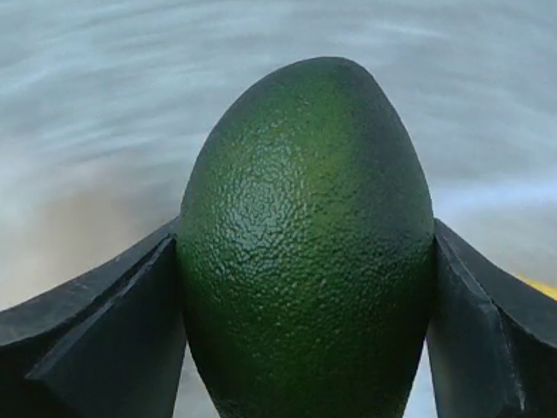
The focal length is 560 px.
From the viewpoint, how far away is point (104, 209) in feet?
1.401

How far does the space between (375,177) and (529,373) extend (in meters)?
0.054

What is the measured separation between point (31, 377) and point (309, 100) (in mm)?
72

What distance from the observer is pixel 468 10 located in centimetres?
44.2

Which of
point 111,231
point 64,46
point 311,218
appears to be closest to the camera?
point 311,218

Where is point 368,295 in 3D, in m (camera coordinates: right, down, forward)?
(0.018, 0.016, 0.109)

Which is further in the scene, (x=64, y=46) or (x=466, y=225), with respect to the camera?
(x=64, y=46)

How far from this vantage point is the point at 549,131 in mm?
387

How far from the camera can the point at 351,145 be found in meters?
0.112

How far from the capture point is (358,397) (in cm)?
11.3

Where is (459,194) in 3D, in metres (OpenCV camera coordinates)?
(0.126, -0.010, 0.381)

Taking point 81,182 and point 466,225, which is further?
point 81,182

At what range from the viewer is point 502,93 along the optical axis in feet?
1.333

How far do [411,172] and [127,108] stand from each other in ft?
1.249

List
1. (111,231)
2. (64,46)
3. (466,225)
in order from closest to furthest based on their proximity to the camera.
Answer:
(466,225) → (111,231) → (64,46)

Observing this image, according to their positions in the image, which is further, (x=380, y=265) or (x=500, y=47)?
(x=500, y=47)

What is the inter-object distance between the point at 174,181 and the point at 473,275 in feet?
1.135

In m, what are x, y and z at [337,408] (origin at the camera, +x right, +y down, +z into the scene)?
(0.012, 0.039, 0.113)

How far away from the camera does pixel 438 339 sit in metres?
0.122

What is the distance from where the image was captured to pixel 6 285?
1.368ft

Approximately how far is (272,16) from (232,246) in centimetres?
40.3

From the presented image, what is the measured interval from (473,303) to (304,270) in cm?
3.2

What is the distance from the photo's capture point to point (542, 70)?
1.336 ft
